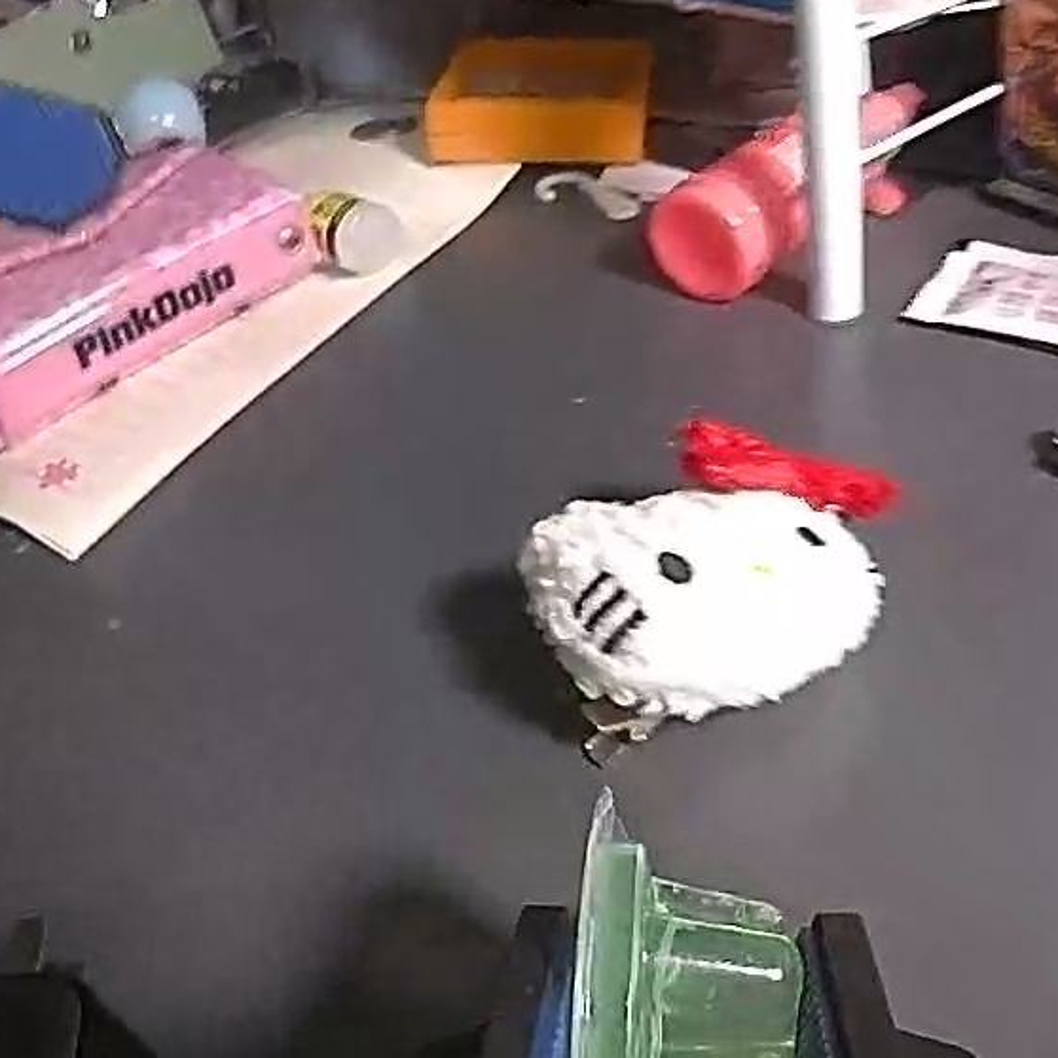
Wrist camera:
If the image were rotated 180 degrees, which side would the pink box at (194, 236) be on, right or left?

Right

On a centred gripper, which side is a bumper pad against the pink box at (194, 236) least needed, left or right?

Right

